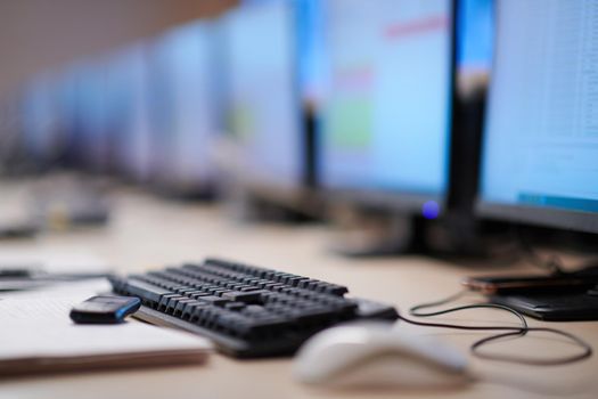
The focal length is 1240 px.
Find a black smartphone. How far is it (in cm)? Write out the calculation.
Pixel: (529, 284)
Opposite edges: (464, 285), (597, 282)
Size in pixels = sqrt((597 - 464)^2 + (285 - 282)^2) = 133 px
Actual size ≈ 12.4 cm
Distance from the camera = focal length * actual size / size in pixels = 1240 * 12.4 / 133 = 115.6 cm
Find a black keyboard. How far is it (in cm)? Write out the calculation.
Pixel: (245, 304)
Opposite edges: (113, 288), (395, 318)
Size in pixels = sqrt((395 - 113)^2 + (318 - 288)^2) = 284 px
Actual size ≈ 23.2 cm
Distance from the camera = focal length * actual size / size in pixels = 1240 * 23.2 / 284 = 101.3 cm
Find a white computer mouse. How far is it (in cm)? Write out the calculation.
Pixel: (378, 358)
Opposite edges: (296, 356), (465, 363)
Size in pixels = sqrt((465 - 296)^2 + (363 - 356)^2) = 169 px
Actual size ≈ 11.8 cm
Distance from the camera = focal length * actual size / size in pixels = 1240 * 11.8 / 169 = 86.6 cm
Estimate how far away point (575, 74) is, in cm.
113.3
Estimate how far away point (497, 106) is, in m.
1.29
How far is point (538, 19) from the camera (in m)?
1.20
